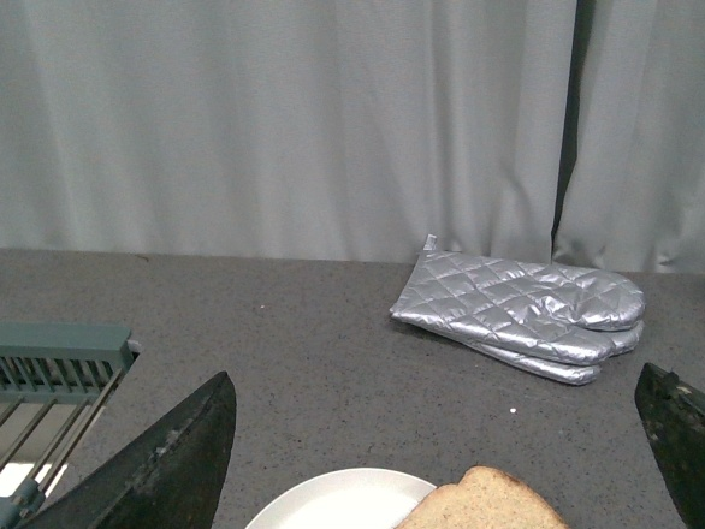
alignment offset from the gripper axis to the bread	right by 0.054m and down by 0.218m
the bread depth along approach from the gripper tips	0.114m
